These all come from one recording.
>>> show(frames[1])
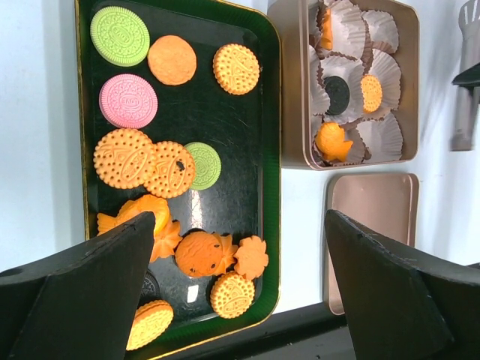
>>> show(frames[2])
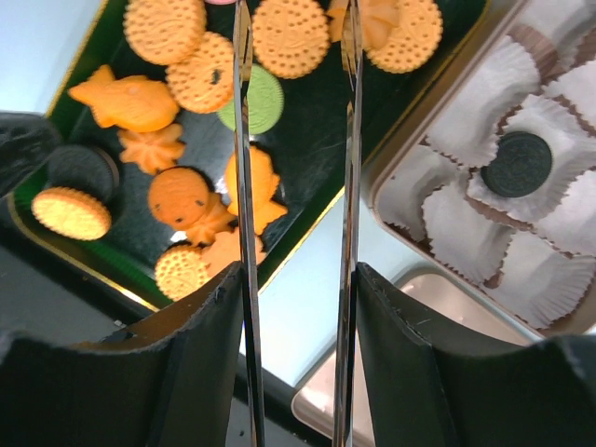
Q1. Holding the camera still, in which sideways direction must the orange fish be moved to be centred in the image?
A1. Right

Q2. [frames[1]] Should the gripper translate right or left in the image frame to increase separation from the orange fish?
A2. Left

